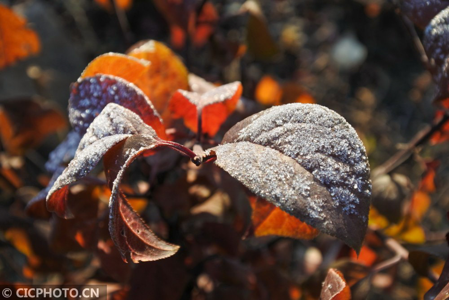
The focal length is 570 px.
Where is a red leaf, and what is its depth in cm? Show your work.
Pixel: (205, 106)
Edges: (173, 114), (239, 98)
Apparent size = √((239 - 173)² + (114 - 98)²) = 68 px
Real size ≈ 2.6 cm
Depth = focal length · real size / apparent size = 570 · 2.6 / 68 = 21.8 cm
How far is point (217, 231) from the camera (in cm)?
28.3
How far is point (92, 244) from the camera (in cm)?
25.3
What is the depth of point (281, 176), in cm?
17.5
